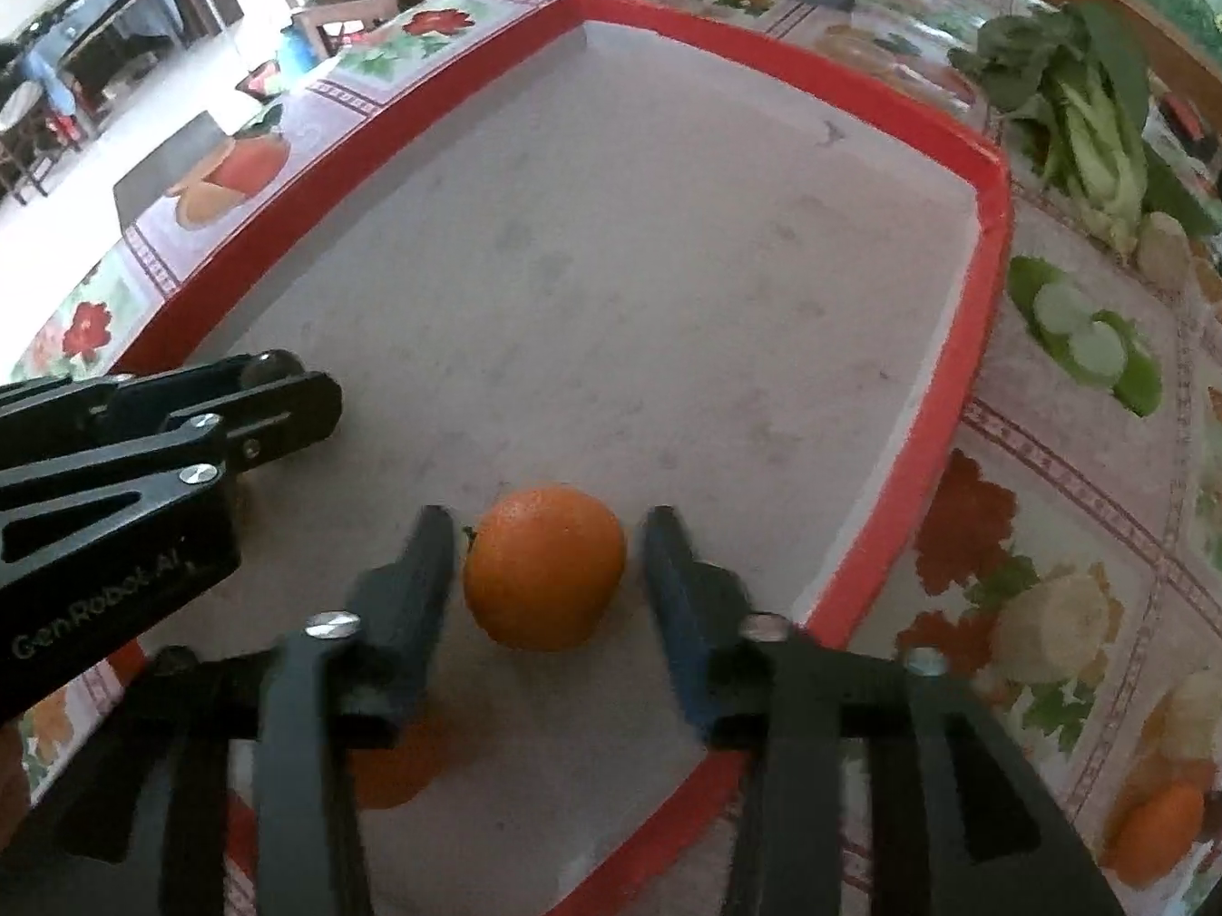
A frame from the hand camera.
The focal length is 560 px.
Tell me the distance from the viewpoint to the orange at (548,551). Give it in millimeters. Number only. 94
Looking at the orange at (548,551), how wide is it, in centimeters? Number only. 2.8
